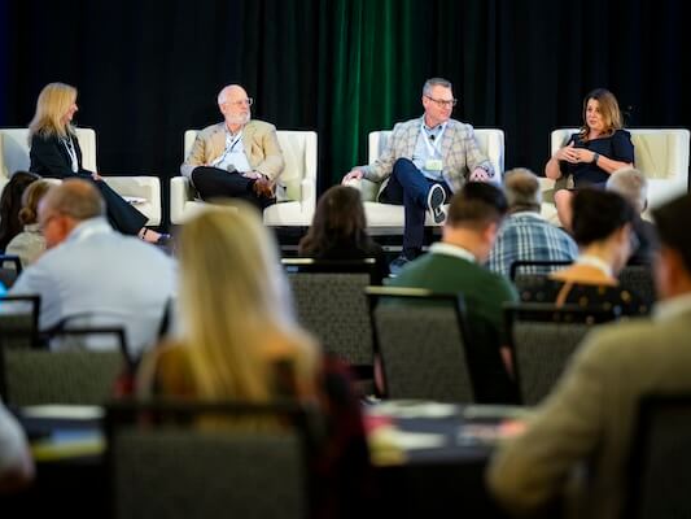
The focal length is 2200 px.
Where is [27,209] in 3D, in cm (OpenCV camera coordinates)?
(-144, -23, 998)

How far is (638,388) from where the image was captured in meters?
3.28

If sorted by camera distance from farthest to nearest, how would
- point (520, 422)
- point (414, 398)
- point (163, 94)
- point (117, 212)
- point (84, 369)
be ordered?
1. point (163, 94)
2. point (117, 212)
3. point (414, 398)
4. point (84, 369)
5. point (520, 422)

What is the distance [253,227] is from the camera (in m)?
3.50

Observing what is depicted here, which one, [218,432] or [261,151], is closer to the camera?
[218,432]

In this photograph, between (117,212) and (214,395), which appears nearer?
(214,395)

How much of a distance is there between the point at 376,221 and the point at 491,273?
25.7 feet

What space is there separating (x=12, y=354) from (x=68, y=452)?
1129 mm

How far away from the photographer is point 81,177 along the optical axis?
1412cm

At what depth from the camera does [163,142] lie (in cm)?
1685

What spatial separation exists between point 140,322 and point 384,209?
26.0 ft

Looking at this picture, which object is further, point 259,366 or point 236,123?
point 236,123

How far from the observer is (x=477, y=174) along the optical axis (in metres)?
14.1

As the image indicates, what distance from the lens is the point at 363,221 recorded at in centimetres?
901

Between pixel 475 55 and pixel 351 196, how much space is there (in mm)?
7620

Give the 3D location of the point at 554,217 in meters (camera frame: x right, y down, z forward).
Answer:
(1.31, -0.26, 13.75)

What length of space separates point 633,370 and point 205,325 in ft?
2.17

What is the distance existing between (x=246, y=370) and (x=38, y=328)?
236cm

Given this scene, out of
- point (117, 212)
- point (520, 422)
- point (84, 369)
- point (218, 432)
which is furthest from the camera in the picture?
point (117, 212)

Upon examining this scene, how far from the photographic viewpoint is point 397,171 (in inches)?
558

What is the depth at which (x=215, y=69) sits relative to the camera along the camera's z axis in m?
16.8

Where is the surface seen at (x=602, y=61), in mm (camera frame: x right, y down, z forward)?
(1898, -1462, 16247)

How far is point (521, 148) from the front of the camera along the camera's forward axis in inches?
649
